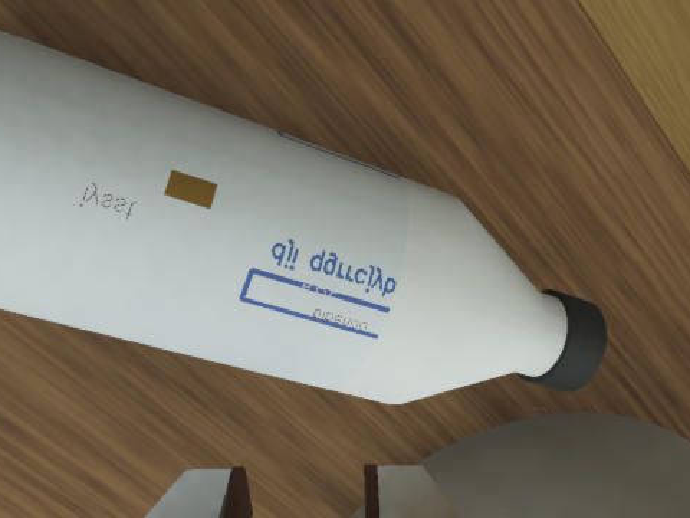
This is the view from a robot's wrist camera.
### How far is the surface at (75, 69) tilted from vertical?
18°

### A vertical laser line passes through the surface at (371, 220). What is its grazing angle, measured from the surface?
51°

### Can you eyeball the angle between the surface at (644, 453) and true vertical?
0°

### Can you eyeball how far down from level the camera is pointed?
70°

